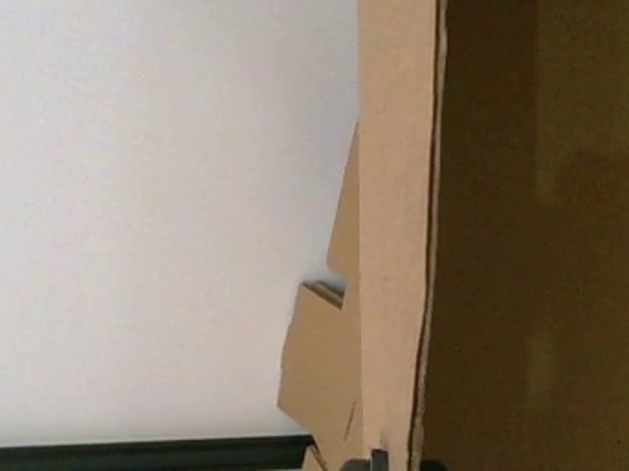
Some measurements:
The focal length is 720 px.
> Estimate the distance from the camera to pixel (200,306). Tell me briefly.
Maybe 758 mm.
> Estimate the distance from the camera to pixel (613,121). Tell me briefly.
Maybe 180 mm.
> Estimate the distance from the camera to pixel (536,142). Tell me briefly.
Maybe 177 mm.
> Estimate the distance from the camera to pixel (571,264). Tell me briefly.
Maybe 173 mm.
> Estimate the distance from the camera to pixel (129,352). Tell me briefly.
Maybe 770 mm.
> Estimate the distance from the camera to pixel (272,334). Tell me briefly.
Maybe 792 mm.
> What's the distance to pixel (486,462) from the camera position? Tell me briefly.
163 mm, roughly.
